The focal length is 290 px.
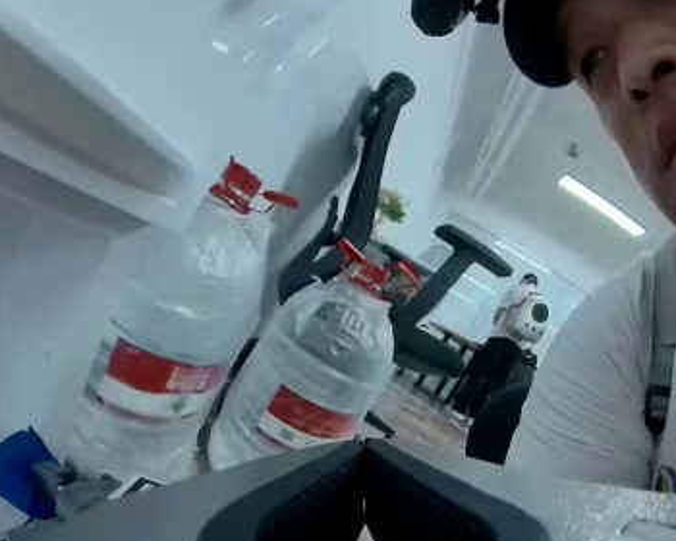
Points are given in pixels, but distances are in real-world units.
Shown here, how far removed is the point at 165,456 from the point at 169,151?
430 millimetres

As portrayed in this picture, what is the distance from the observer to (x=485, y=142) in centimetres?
312.3

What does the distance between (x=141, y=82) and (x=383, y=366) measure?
20.11 inches

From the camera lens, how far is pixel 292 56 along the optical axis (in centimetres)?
25.8

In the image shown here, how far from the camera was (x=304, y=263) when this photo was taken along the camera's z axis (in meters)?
0.858

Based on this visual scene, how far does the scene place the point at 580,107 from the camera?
2395 millimetres

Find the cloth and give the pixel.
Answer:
(14,468)

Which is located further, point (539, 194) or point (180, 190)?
point (539, 194)

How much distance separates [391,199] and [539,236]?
145.65 inches

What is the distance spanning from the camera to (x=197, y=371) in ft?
1.217

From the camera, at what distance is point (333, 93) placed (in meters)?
0.824

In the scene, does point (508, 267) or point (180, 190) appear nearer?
point (180, 190)

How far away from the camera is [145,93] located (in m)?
0.175

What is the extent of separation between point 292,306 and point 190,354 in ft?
0.625

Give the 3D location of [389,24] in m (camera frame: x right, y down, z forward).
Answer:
(0.158, -0.859, 0.840)

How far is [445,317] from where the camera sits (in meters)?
4.024

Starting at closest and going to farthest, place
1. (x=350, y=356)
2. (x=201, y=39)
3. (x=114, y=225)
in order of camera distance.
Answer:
1. (x=201, y=39)
2. (x=114, y=225)
3. (x=350, y=356)

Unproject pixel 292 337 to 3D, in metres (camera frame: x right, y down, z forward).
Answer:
(-0.077, 0.111, 0.480)
